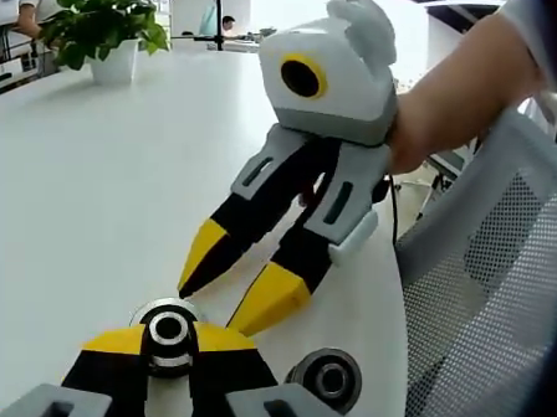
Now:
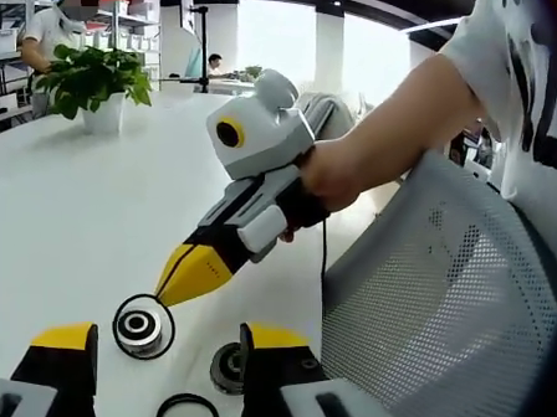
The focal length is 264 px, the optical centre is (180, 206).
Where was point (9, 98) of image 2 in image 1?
[13, 63]
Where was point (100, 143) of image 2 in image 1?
[110, 96]
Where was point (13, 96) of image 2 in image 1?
[17, 61]
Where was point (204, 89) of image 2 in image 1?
[219, 47]
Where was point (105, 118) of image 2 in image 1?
[115, 68]
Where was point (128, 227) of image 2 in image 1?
[149, 182]
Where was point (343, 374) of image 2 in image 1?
[423, 375]
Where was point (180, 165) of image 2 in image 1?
[207, 113]
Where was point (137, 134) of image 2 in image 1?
[152, 86]
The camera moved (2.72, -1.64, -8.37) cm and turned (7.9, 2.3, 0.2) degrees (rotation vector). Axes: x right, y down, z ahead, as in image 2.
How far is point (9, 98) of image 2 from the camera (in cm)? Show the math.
Same point in image 1: (13, 63)
Lens distortion: too large to triangulate
Depth by eye ~ 203.0 cm
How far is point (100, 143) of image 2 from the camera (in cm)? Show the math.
Same point in image 1: (110, 96)
Lens distortion: too large to triangulate
Depth by eye ~ 70.0 cm
